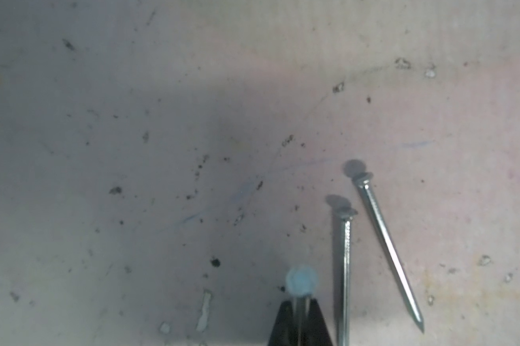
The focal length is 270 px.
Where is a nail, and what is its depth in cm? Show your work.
Position in the image: (360, 179)
Edges: (360, 174), (423, 321)
Apparent span = √((423 − 360)² + (321 − 174)²) = 160 px
True span ≈ 5.6 cm
Depth = focal length × true span / apparent span = 270 × 5.6 / 160 = 9.4 cm
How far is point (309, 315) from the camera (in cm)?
8.4
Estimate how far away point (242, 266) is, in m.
0.093
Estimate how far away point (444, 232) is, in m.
0.091
